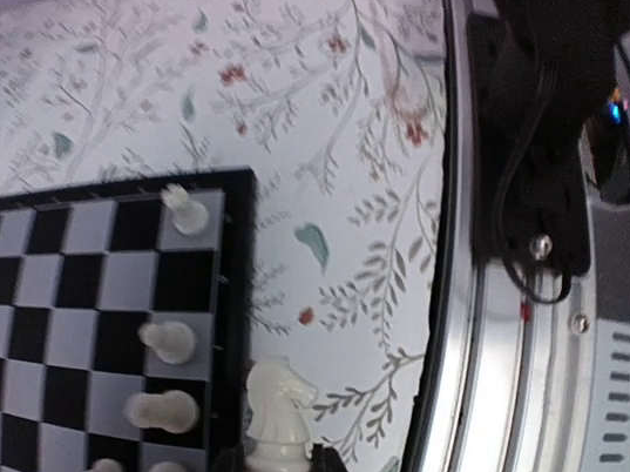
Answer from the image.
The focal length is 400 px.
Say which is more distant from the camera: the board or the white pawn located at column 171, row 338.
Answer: The board is the farther one.
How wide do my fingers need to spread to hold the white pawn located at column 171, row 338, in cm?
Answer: I'd estimate 2.2 centimeters.
